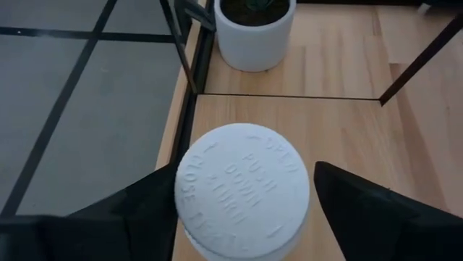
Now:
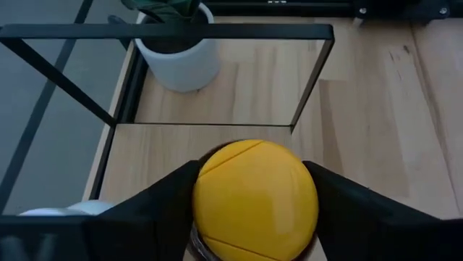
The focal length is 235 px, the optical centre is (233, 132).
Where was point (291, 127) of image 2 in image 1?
[380, 101]
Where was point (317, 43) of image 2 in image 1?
[383, 29]
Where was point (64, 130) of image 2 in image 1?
[82, 129]
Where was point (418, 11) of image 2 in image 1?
out of view
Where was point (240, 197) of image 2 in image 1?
out of view
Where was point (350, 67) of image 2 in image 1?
[420, 52]
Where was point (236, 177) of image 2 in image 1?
out of view
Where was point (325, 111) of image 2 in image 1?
[400, 92]
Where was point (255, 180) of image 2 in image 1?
out of view
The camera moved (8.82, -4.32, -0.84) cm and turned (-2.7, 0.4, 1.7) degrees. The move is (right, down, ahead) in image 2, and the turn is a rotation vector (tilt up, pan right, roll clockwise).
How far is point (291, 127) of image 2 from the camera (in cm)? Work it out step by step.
Same point in image 1: (380, 101)
Lens distortion: small
Without the rotation = (380, 101) rotated by (2.7, -0.4, -1.7) degrees = (378, 85)
Parallax in x = 378 - 291 = 87 px
Pixels from centre = 378 - 233 = 145 px
Depth = (focal length * move right - pixels from centre * move ahead) / parallax = (235 * 8.82 - 145 * (-0.84)) / 87 = (2072.7 - (-121.8)) / 87 = 2194.5 / 87 = 25.2 cm
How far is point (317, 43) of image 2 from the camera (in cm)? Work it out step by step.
Same point in image 1: (383, 29)
Lens distortion: small
Without the rotation = (383, 29) rotated by (2.7, -0.4, -1.7) degrees = (381, 11)
Parallax in x = 381 - 317 = 64 px
Pixels from centre = 381 - 233 = 148 px
Depth = (focal length * move right - pixels from centre * move ahead) / parallax = (235 * 8.82 - 148 * (-0.84)) / 64 = (2072.7 - (-124.32)) / 64 = 2197.02 / 64 = 34.3 cm
